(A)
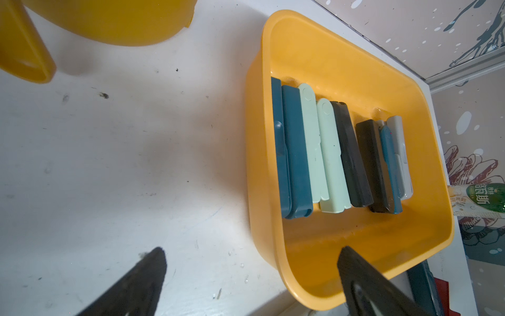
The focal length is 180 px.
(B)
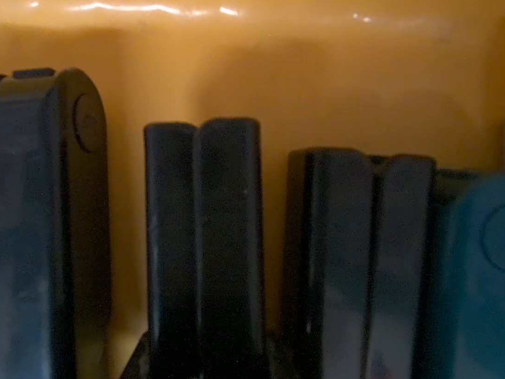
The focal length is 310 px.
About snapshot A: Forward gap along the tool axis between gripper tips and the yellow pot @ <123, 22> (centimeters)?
Approx. 9.6 cm.

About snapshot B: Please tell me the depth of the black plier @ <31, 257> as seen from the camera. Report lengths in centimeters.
Approx. 8.1 cm.

